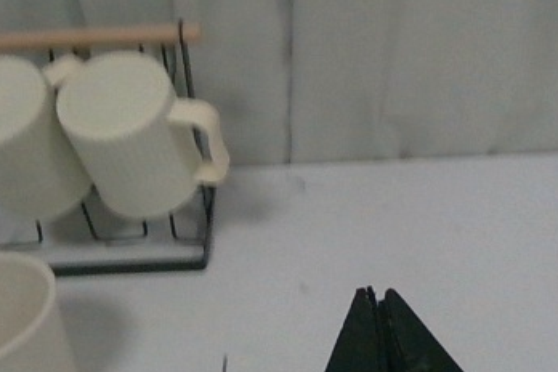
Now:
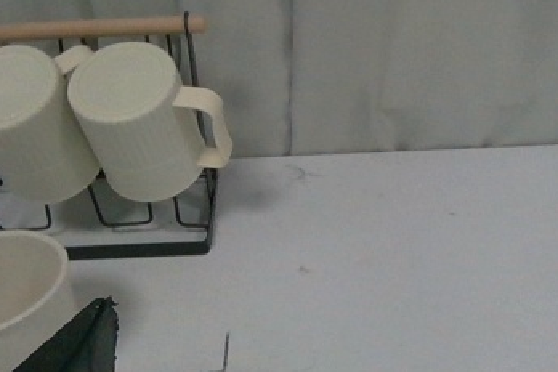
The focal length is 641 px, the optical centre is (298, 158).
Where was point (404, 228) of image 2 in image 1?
[409, 242]
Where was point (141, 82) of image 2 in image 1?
[134, 97]
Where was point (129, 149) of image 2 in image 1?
[121, 166]
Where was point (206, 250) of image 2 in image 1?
[202, 267]
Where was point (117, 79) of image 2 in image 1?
[108, 92]
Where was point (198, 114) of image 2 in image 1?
[193, 130]
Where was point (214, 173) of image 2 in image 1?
[211, 188]
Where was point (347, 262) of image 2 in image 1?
[349, 279]
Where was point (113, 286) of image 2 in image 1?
[105, 306]
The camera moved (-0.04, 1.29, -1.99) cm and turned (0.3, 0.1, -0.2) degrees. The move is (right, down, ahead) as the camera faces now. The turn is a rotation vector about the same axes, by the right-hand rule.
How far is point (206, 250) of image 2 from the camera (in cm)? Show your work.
In image 1: (202, 267)
Lens distortion: small
Without the rotation = (202, 267) rotated by (-0.3, -0.1, 0.2) degrees = (200, 270)
Parallax in y = 270 - 250 = 20 px
Pixels from centre = 270 - 158 = 112 px
Depth = (focal length * move down - pixels from centre * move ahead) / parallax = (641 * 1.29 - 112 * (-1.99)) / 20 = (826.89 - (-222.88)) / 20 = 1049.77 / 20 = 52.5 cm
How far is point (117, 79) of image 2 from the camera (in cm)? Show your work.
In image 1: (108, 92)
Lens distortion: small
Without the rotation = (108, 92) rotated by (-0.3, -0.1, 0.2) degrees = (107, 95)
Parallax in y = 95 - 79 = 16 px
Pixels from centre = 95 - 158 = -63 px
Depth = (focal length * move down - pixels from centre * move ahead) / parallax = (641 * 1.29 - (-63) * (-1.99)) / 16 = (826.89 - 125.37) / 16 = 701.52 / 16 = 43.8 cm
